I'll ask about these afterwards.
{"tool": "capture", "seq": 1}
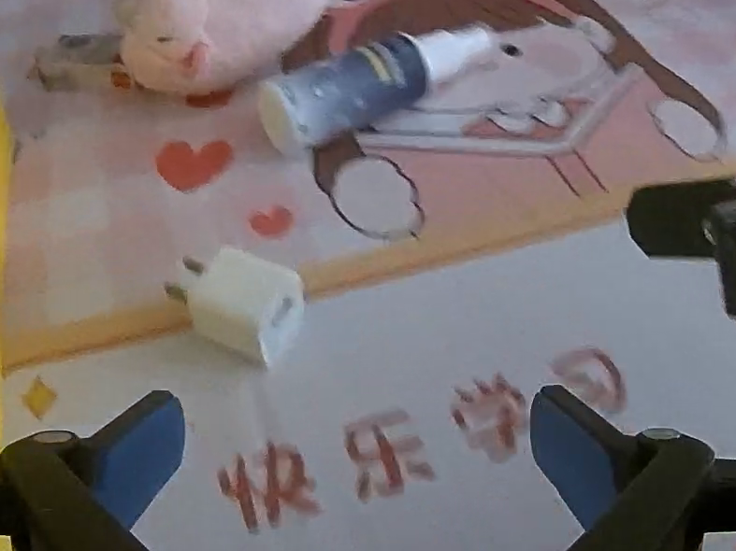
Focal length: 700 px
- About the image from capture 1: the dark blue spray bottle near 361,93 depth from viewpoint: 0.291 m
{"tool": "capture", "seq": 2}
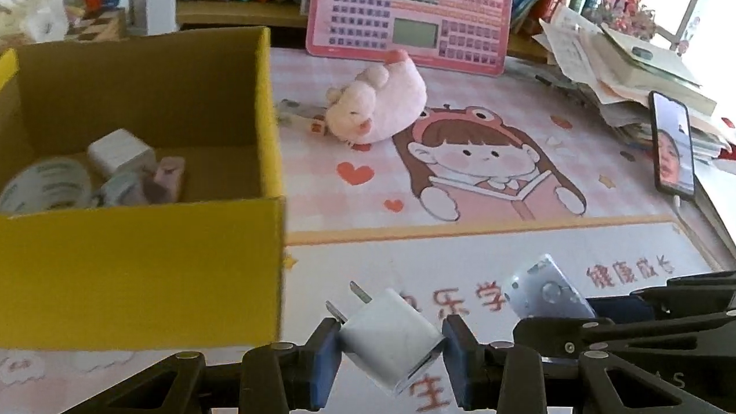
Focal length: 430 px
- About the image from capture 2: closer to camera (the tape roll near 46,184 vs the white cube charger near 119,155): The tape roll
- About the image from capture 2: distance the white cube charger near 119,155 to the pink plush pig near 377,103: 0.239 m
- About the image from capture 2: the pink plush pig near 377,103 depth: 0.398 m
